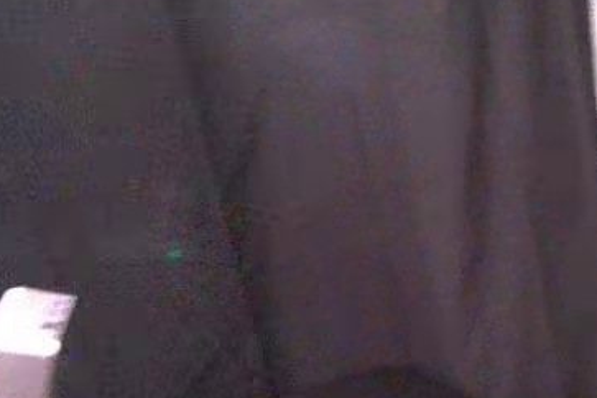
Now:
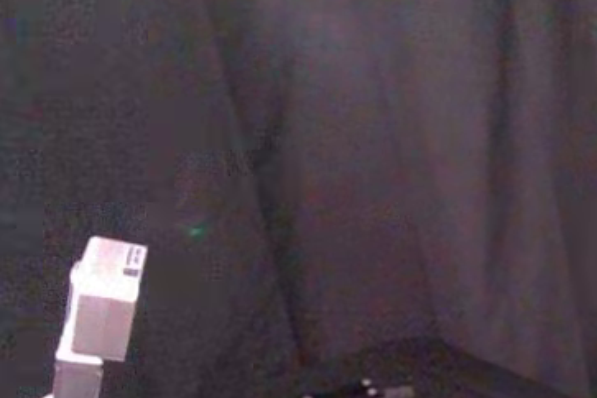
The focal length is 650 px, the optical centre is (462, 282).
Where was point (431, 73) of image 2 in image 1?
[405, 101]
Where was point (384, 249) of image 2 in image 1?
[357, 277]
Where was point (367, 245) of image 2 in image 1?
[340, 273]
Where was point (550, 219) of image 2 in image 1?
[525, 247]
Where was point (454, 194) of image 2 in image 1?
[429, 222]
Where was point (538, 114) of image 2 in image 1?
[513, 142]
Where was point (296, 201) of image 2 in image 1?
[268, 229]
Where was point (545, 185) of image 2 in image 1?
[520, 213]
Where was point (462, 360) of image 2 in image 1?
[434, 391]
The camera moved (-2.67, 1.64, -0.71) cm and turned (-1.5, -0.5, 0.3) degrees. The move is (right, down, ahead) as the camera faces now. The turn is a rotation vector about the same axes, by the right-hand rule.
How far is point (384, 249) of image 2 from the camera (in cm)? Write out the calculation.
Match in image 1: (357, 277)
Lens distortion: small
Without the rotation = (357, 277) rotated by (1.5, 0.5, -0.3) degrees = (363, 261)
Parallax in x = 363 - 384 = -21 px
Pixels from centre = 363 - 462 = -99 px
Depth = (focal length * move right - pixels from centre * move ahead) / parallax = (650 * (-2.67) - (-99) * (-0.71)) / (-21) = (-1735.5 - 70.29) / (-21) = -1805.79 / (-21) = 86.0 cm
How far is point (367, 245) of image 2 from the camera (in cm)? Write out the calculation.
Match in image 1: (340, 273)
Lens distortion: small
Without the rotation = (340, 273) rotated by (1.5, 0.5, -0.3) degrees = (346, 257)
Parallax in x = 346 - 367 = -21 px
Pixels from centre = 346 - 462 = -116 px
Depth = (focal length * move right - pixels from centre * move ahead) / parallax = (650 * (-2.67) - (-116) * (-0.71)) / (-21) = (-1735.5 - 82.36) / (-21) = -1817.86 / (-21) = 86.6 cm
